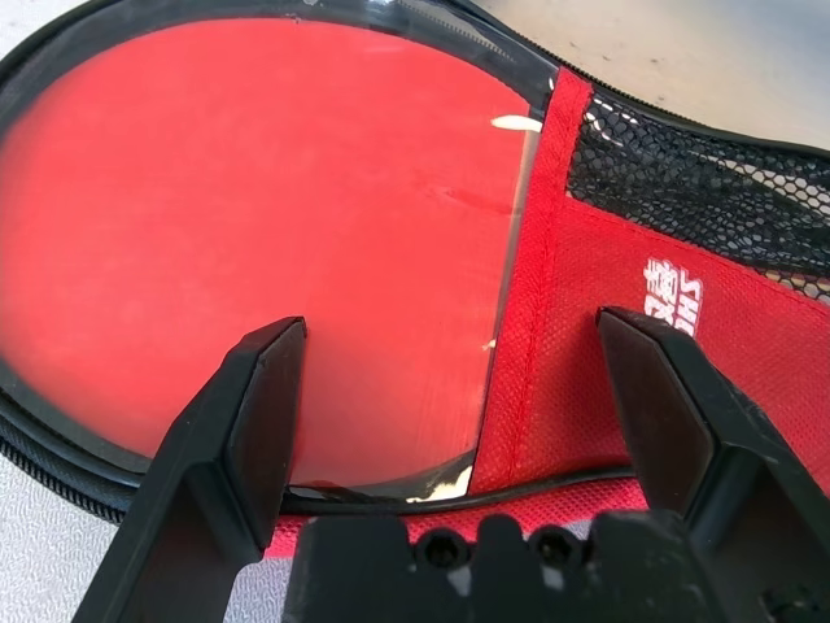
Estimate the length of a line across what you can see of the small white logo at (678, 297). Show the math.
Physical size ≈ 1.4 cm
Edges: (646, 282), (699, 307)
Size in pixels = √((699 − 646)² + (307 − 282)²) = 59 px
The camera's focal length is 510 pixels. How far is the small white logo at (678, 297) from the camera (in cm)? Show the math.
Depth = focal length × physical size ÷ size in pixels = 510 × 1.4 ÷ 59 = 12.1 cm
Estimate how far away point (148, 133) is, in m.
0.150
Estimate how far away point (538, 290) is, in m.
0.129
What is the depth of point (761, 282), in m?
0.134
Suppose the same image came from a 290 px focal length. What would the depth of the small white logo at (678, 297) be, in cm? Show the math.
Depth = focal length × physical size ÷ size in pixels = 290 × 1.4 ÷ 59 = 6.9 cm
